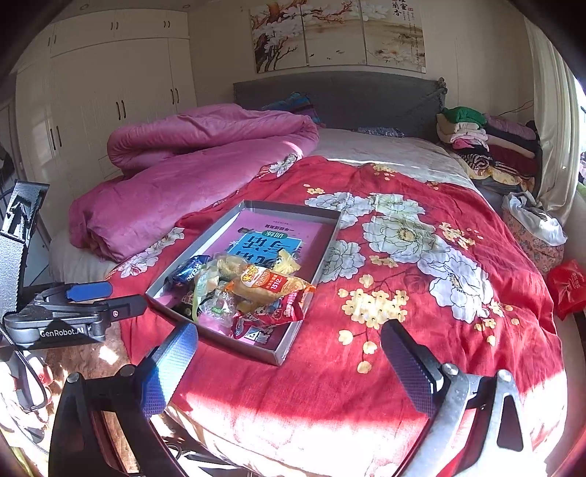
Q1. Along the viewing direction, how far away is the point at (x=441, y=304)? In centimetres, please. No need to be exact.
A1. Roughly 26 centimetres from the viewpoint.

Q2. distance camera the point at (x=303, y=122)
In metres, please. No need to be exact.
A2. Depth: 0.94 metres.

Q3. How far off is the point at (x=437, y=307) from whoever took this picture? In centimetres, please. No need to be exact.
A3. Approximately 25 centimetres.

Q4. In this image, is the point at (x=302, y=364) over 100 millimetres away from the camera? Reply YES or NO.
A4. YES

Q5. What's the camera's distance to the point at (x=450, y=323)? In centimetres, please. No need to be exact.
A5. It's about 23 centimetres away.

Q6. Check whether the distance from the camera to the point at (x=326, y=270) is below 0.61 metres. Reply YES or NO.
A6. YES

